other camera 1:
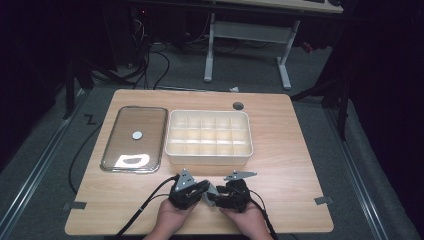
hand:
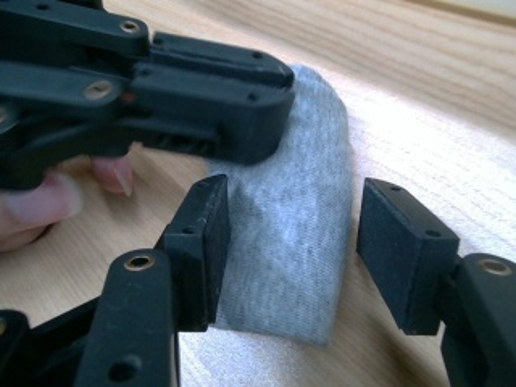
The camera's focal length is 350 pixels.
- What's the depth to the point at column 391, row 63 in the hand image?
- 13.6 cm.
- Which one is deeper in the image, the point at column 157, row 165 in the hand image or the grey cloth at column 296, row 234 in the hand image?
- The point at column 157, row 165 in the hand image, by depth.
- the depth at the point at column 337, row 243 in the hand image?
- Looks like 8.6 cm.
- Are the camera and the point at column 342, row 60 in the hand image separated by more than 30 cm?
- No.
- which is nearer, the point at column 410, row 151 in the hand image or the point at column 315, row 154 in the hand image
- The closer one is the point at column 315, row 154 in the hand image.
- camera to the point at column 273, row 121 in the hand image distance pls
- Depth: 9.3 cm.
